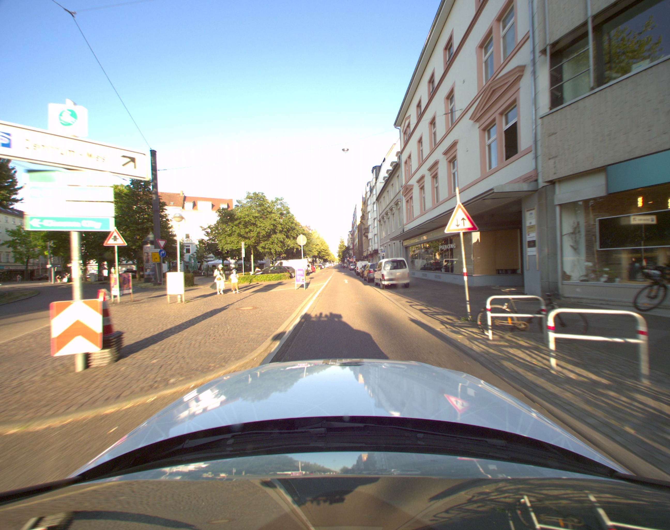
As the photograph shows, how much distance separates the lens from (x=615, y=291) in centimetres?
658

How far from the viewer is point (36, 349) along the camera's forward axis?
15.8ft

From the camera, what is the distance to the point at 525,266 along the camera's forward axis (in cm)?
905

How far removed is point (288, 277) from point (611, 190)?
908 inches

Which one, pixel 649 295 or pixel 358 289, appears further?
pixel 358 289

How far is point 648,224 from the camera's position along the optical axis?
6.10 metres

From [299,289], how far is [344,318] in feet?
26.5

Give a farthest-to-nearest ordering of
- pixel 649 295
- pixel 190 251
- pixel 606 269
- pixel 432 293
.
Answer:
pixel 190 251, pixel 432 293, pixel 606 269, pixel 649 295

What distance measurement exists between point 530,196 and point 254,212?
77.0 feet

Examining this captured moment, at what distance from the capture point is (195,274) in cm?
4681

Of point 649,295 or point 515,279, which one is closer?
point 649,295

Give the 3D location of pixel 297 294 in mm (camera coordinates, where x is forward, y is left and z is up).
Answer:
(12380, 2076, -1531)

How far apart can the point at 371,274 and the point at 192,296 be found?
12.3 m

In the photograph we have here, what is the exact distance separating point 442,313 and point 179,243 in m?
10.4

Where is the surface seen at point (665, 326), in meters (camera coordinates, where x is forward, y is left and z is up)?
(4.64, -6.03, -1.16)

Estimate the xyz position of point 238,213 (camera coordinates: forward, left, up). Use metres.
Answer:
(25.34, 10.27, 5.03)

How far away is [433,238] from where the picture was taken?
17487mm

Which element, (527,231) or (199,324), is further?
(527,231)

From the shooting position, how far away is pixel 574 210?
775 cm

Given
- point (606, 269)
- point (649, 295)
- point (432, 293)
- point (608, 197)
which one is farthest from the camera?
point (432, 293)

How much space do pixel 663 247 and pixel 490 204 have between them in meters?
4.80

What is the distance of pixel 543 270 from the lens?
8.25 metres

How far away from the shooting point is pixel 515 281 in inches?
475
